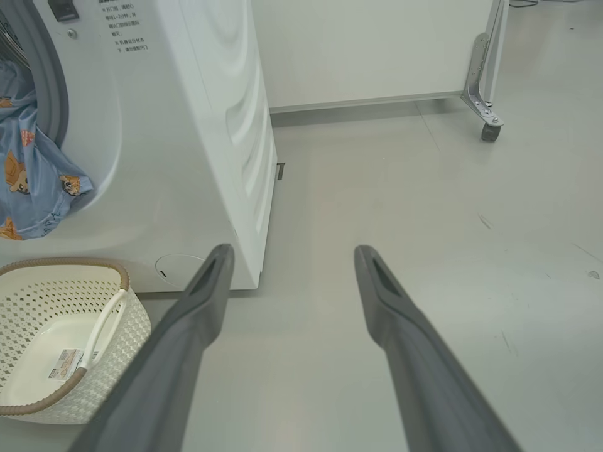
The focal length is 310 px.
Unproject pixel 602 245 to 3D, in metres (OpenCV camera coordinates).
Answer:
(0.566, 0.036, 0.587)

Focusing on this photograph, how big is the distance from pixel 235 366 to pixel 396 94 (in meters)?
0.863

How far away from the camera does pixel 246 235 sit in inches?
18.98

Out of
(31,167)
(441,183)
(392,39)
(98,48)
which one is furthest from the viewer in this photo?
(392,39)

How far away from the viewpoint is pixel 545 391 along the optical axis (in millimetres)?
420

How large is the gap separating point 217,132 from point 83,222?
24.0cm

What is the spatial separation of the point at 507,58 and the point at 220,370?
1.572 m

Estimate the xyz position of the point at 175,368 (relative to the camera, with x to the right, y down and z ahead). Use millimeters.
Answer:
(-27, 30, 63)

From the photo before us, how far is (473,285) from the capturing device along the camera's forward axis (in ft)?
1.801

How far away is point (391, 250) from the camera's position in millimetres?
621

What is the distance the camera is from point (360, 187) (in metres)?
0.769

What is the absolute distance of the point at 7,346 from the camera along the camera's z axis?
475 millimetres

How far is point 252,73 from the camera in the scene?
565mm

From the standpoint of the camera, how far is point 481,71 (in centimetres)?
89.6

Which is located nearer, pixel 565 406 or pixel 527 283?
pixel 565 406

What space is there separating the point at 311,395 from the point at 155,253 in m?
0.315

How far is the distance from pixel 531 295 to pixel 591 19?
199.3 centimetres

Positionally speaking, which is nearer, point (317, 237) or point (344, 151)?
point (317, 237)

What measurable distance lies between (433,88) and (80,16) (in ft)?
3.025

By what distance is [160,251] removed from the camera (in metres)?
0.461

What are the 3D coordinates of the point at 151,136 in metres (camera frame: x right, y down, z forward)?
(-0.164, -0.098, 0.321)

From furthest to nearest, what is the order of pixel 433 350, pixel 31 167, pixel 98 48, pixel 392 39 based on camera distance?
pixel 392 39
pixel 31 167
pixel 98 48
pixel 433 350

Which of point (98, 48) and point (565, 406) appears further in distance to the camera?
point (565, 406)
